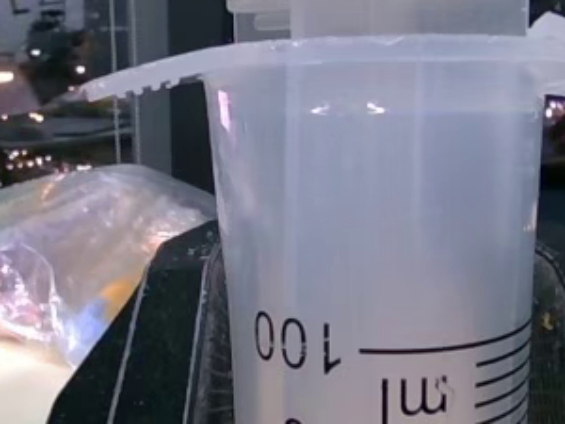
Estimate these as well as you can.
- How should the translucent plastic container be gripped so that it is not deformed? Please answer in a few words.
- Gently, by its sides, without squeezing.
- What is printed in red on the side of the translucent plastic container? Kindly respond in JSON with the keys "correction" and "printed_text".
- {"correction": "The printing on the container is black, not red.", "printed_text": ["100", "ml"]}
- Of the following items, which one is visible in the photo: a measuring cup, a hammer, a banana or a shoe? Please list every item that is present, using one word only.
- Cup
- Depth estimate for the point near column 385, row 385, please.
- About 7.1 cm.
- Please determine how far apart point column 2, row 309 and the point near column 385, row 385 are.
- About 46.5 cm.
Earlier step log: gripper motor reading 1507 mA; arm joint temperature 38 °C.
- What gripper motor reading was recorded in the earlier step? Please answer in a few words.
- It was 1507 mA.
